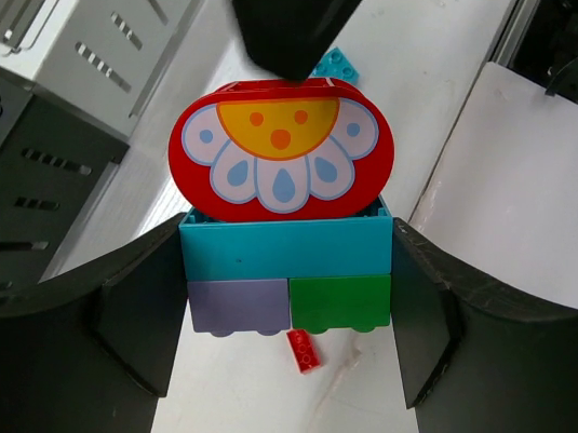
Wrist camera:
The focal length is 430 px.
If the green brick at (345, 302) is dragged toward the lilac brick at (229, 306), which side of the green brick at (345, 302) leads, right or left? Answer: left
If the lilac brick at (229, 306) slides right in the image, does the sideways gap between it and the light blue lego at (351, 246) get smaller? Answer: yes
